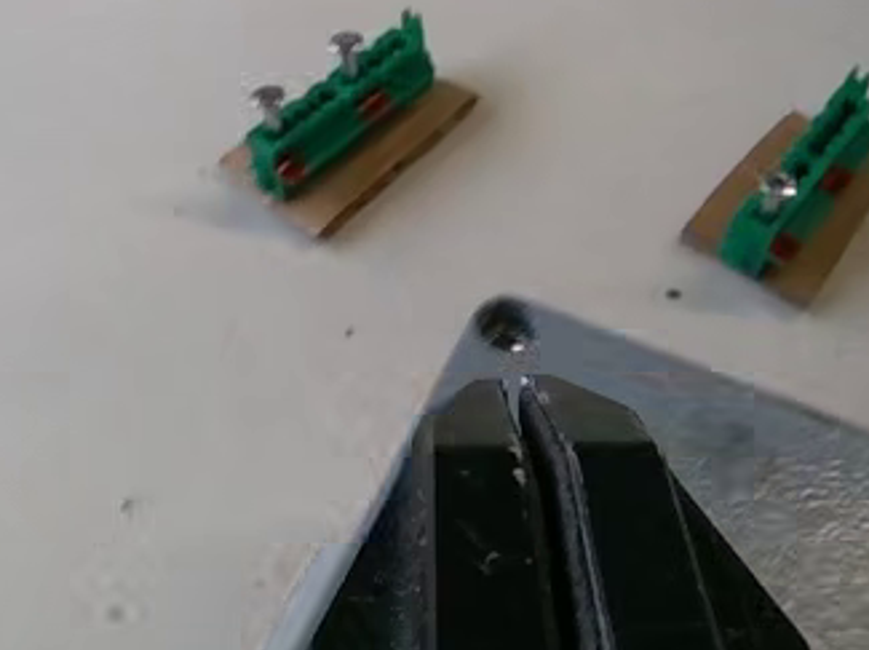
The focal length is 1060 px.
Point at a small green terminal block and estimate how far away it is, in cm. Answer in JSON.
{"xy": [790, 207], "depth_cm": 19.5}
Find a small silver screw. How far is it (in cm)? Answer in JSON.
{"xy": [343, 41], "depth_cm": 20.7}
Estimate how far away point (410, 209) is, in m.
0.217
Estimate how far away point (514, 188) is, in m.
0.220
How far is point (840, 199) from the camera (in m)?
0.212
